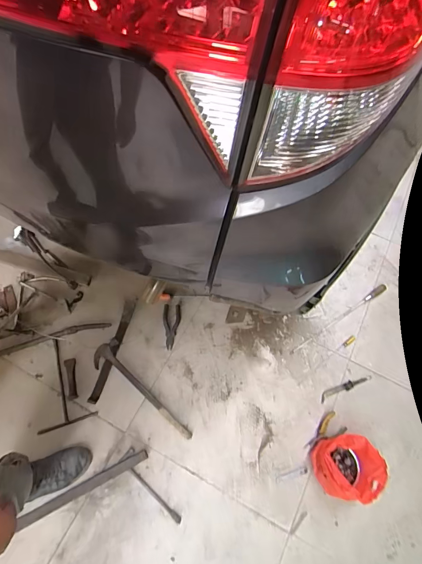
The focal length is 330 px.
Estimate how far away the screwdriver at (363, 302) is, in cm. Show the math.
Opposite edges: (324, 330), (385, 284)
Actual size across the view ~ 29.8 cm
Size in the image = sqrt((385 - 324)**2 + (330 - 284)**2) = 76 px
Distance from the camera = focal length * actual size / size in the image = 330 * 29.8 / 76 = 129.4 cm
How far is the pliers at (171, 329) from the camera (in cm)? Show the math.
Opposite edges: (169, 303), (169, 350)
Actual size across the view ~ 17.5 cm
Size in the image = 350 - 303 = 47 px
Distance from the camera = focal length * actual size / size in the image = 330 * 17.5 / 47 = 122.9 cm
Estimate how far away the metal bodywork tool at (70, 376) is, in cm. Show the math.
Opposite edges: (69, 358), (72, 400)
Actual size across the view ~ 14.6 cm
Size in the image = sqrt((72 - 69)**2 + (400 - 358)**2) = 42 px
Distance from the camera = focal length * actual size / size in the image = 330 * 14.6 / 42 = 114.7 cm
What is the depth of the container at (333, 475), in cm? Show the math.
Opposite edges: (311, 468), (388, 468)
Actual size across the view ~ 23.4 cm
Size in the image = 388 - 311 = 77 px
Distance from the camera = focal length * actual size / size in the image = 330 * 23.4 / 77 = 100.3 cm
